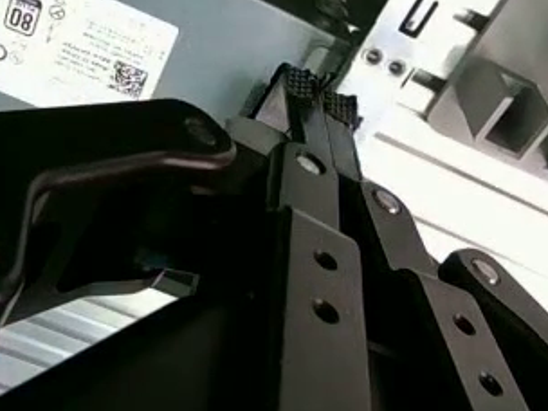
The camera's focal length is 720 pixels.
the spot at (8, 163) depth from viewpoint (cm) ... 8.6
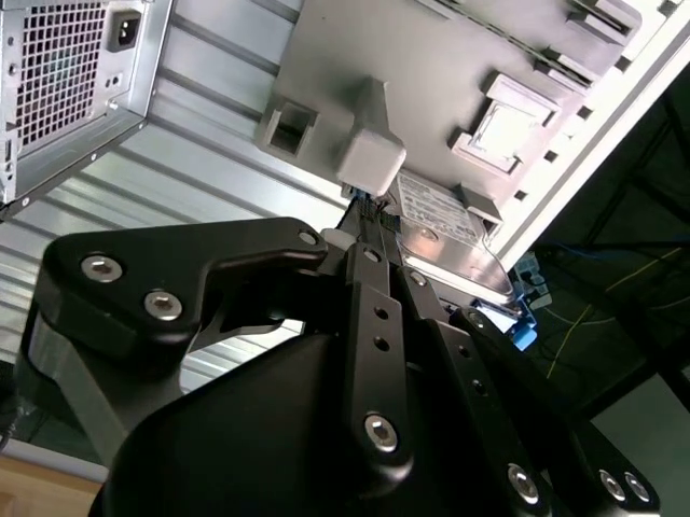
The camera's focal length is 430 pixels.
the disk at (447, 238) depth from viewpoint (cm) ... 27.3
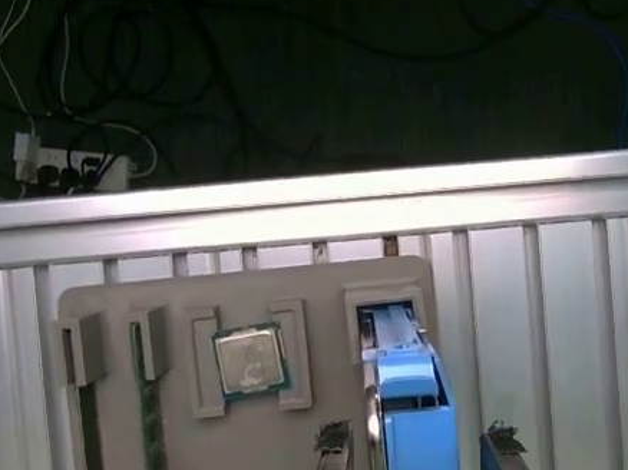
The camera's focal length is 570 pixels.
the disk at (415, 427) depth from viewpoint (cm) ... 16.1
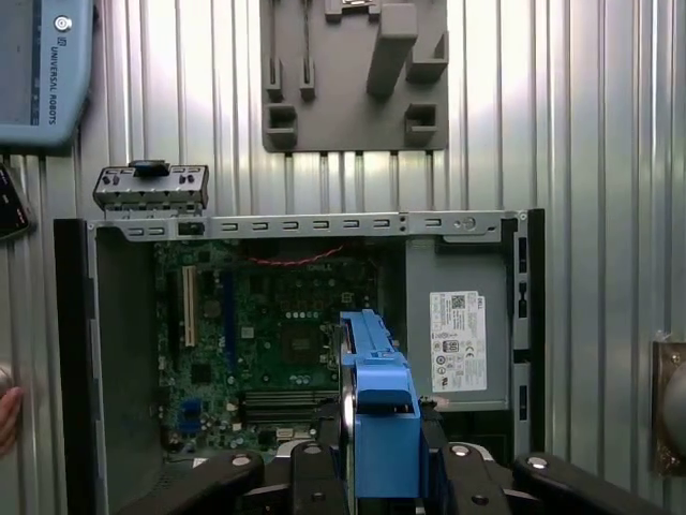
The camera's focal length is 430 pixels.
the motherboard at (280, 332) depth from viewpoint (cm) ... 46.5
